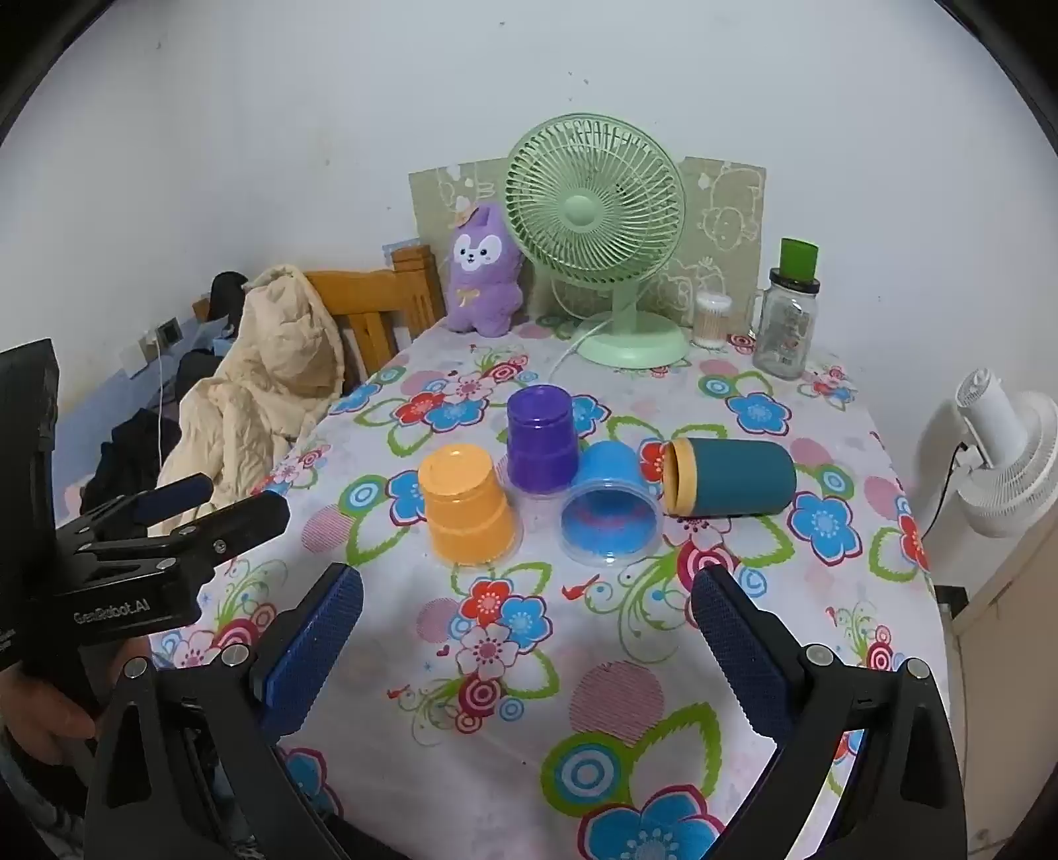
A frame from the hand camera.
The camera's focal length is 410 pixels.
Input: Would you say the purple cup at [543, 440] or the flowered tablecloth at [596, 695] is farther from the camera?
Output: purple cup
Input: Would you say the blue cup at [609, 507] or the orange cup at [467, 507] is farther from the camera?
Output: blue cup
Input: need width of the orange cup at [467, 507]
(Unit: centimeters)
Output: 6.0
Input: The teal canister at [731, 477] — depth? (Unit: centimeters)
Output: 28.6
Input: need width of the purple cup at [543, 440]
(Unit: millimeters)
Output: 58
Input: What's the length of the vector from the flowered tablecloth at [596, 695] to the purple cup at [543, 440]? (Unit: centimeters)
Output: 19.4
